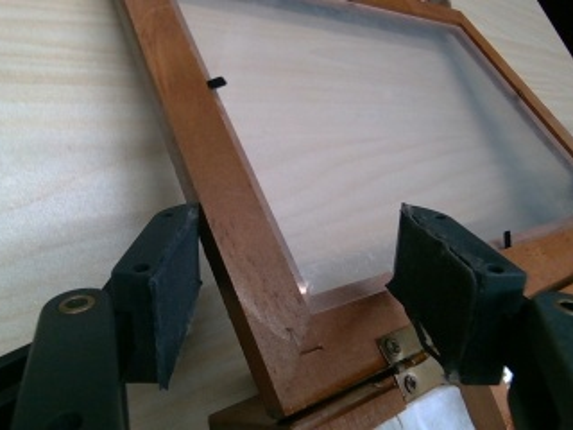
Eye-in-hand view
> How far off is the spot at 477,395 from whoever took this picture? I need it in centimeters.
11.0
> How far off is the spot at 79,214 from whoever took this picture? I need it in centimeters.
11.8
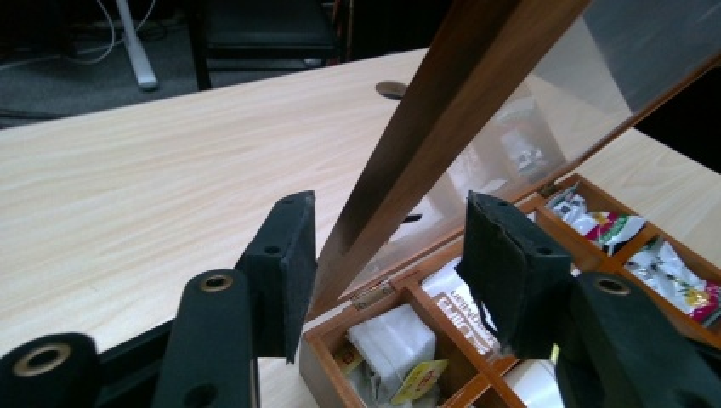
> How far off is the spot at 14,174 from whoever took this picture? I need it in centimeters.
28.6
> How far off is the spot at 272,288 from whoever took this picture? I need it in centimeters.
7.4
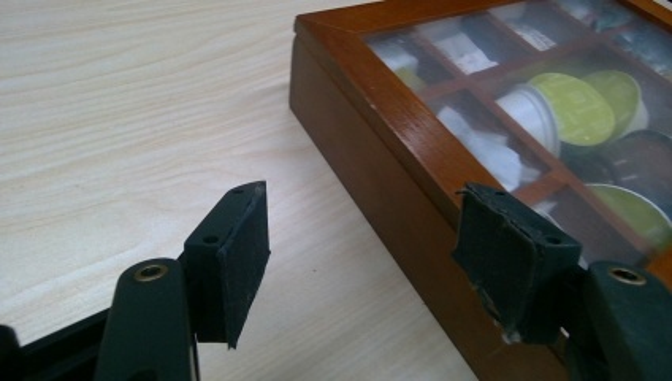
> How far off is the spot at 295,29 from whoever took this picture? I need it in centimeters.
17.5
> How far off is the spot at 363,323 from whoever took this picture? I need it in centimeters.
15.1
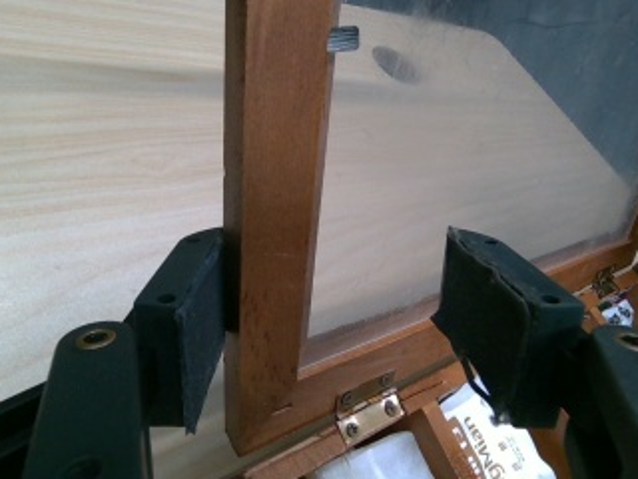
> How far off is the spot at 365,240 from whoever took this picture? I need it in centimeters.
10.4
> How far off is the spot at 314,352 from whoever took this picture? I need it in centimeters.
10.2
